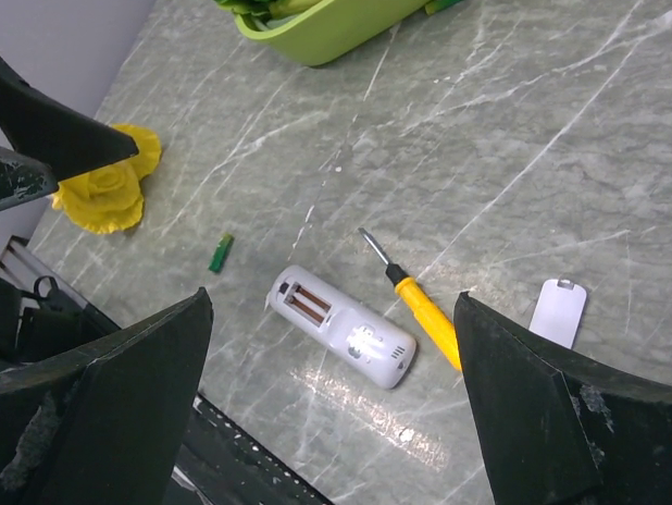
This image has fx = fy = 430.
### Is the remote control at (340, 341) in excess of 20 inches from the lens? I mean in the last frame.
No

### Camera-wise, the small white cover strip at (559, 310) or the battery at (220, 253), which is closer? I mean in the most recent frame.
The small white cover strip

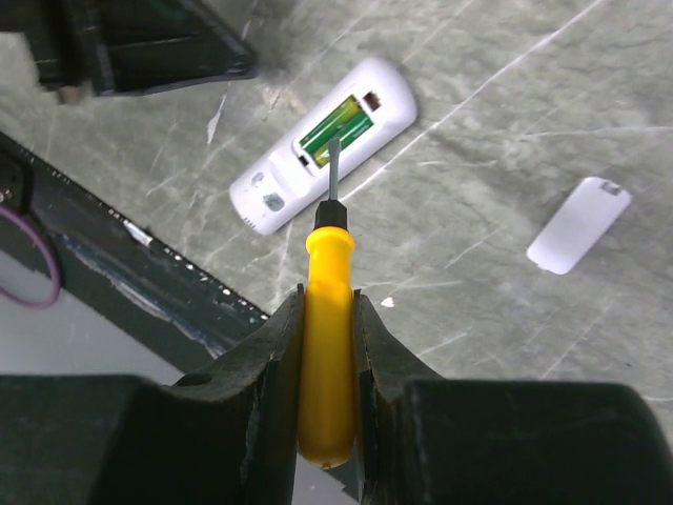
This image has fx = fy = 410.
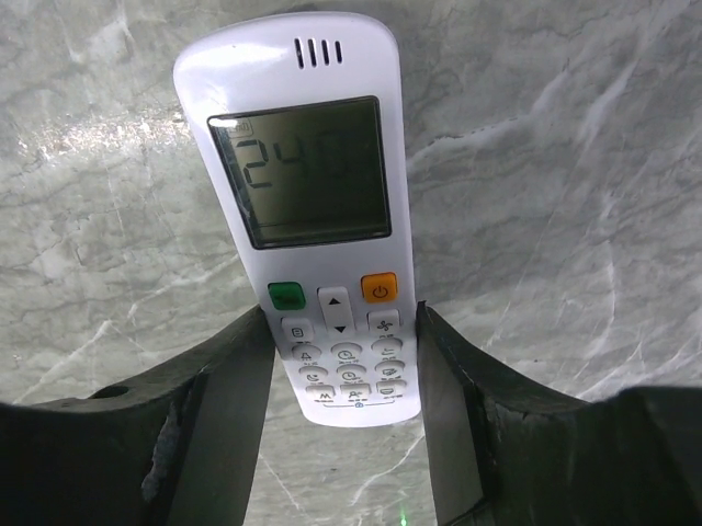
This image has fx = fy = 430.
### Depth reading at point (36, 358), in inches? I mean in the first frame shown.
About 19 inches

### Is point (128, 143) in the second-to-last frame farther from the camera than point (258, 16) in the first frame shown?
No

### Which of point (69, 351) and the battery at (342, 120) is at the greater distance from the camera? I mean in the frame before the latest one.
Point (69, 351)

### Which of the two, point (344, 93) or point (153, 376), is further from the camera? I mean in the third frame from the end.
Point (344, 93)

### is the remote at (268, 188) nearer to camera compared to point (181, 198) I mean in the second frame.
Yes

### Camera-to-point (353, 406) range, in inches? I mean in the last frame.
About 6 inches

